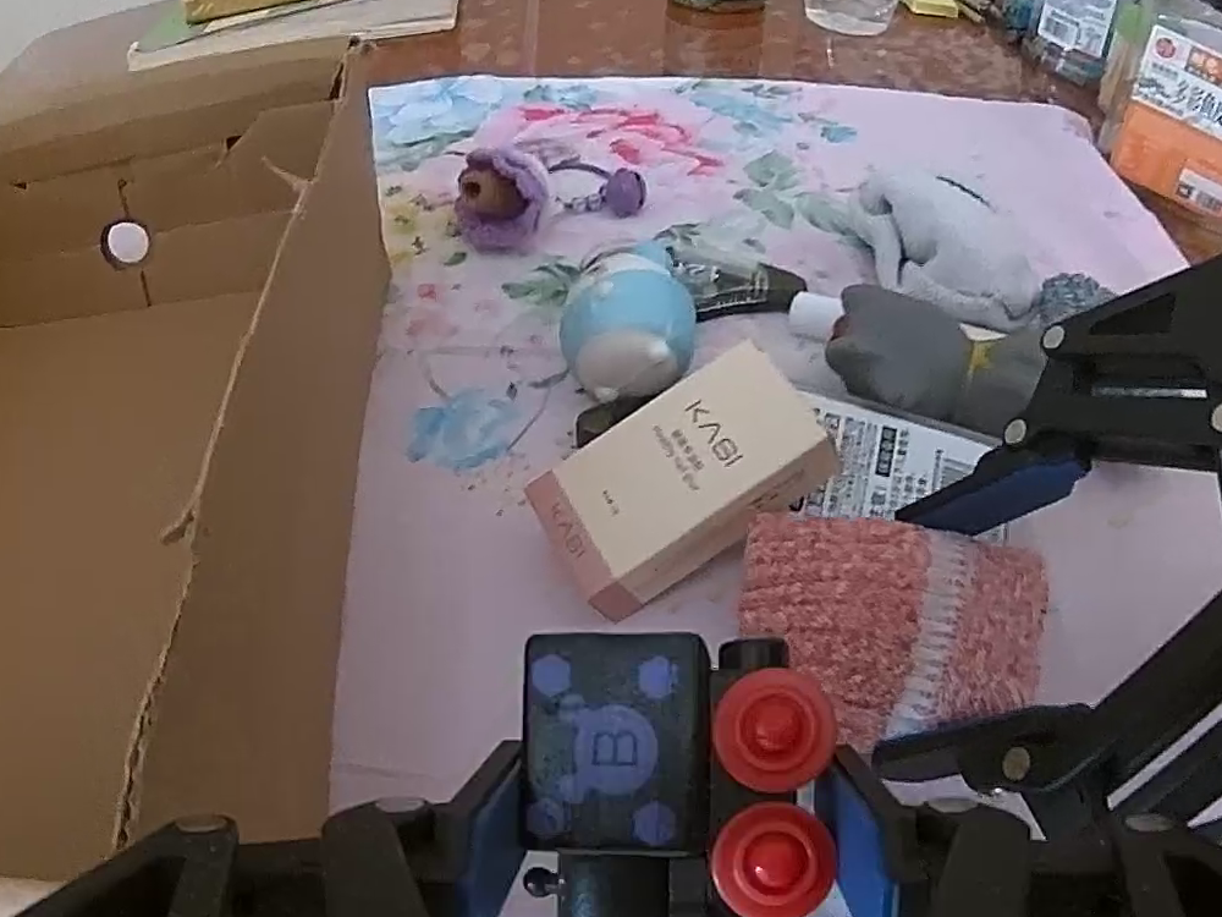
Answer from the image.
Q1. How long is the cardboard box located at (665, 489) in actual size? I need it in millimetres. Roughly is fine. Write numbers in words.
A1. Seventy-eight millimetres

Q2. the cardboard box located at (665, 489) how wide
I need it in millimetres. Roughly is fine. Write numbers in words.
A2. Forty-five millimetres

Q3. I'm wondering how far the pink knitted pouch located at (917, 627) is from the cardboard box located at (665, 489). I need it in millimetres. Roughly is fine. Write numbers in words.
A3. Seventy-three millimetres

